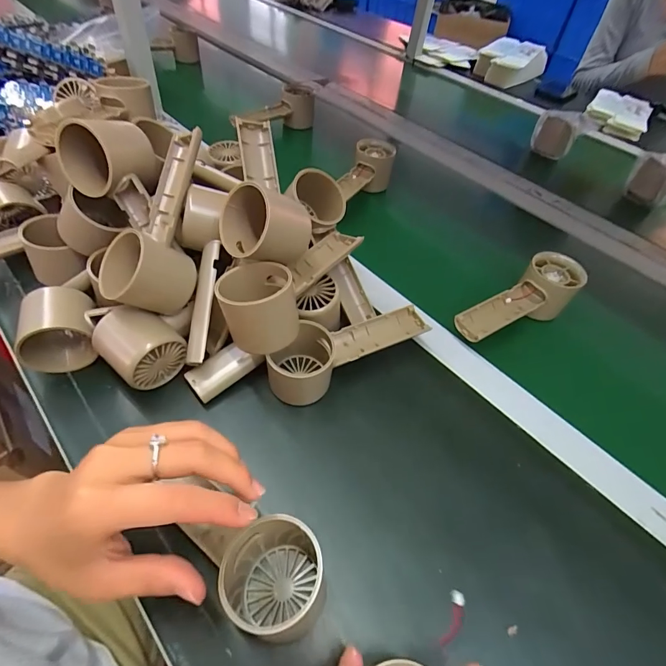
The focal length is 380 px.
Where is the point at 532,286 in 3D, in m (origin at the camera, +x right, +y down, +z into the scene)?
(0.217, -0.051, 0.418)

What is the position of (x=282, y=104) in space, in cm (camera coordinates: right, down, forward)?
(-8.6, -39.4, 66.0)

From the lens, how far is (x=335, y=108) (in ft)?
2.577

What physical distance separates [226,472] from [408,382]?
0.202 metres

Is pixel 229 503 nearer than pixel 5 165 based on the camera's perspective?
Yes

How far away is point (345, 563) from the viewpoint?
277 mm

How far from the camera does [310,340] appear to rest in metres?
0.348

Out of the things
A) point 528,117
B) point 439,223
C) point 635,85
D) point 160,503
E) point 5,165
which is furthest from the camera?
point 635,85

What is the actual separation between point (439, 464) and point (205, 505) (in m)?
0.199

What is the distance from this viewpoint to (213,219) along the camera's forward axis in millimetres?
337

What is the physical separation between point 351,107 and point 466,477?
0.770m

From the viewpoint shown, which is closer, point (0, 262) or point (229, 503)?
point (229, 503)

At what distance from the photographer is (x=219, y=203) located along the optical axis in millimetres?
338

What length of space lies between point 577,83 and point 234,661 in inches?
59.78

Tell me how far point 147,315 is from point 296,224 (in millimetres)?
148

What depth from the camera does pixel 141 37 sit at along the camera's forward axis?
592 mm

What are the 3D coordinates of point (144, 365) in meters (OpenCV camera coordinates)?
(-0.151, 0.026, 0.307)

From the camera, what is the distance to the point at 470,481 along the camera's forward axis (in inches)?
12.12

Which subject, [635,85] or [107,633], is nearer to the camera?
[107,633]

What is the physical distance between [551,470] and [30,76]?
29.72 inches

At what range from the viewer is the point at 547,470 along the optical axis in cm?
31.8

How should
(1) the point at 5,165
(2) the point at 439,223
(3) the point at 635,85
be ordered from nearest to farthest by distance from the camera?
(1) the point at 5,165 → (2) the point at 439,223 → (3) the point at 635,85

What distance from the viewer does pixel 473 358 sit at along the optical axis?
0.388 metres
